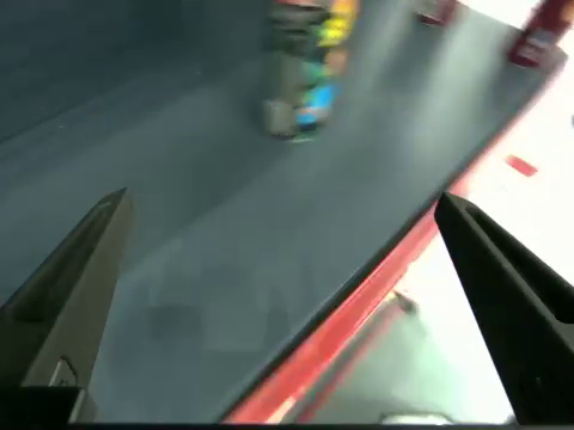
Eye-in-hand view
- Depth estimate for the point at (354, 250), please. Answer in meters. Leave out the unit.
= 0.358
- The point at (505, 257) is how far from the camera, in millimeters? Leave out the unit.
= 104
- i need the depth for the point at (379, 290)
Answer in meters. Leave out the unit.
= 0.360
